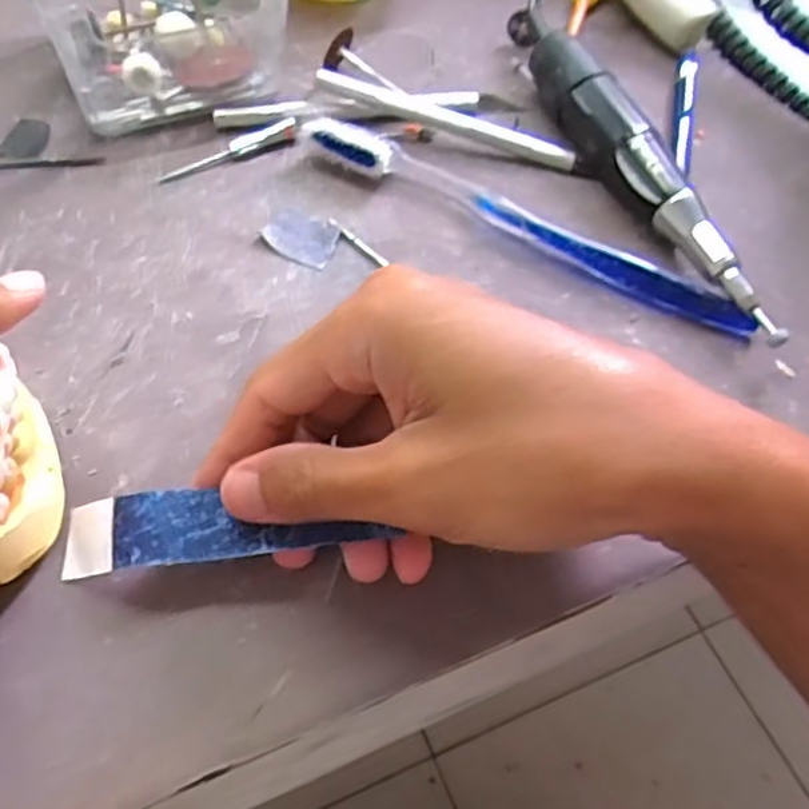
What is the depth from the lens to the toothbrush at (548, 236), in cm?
30.6
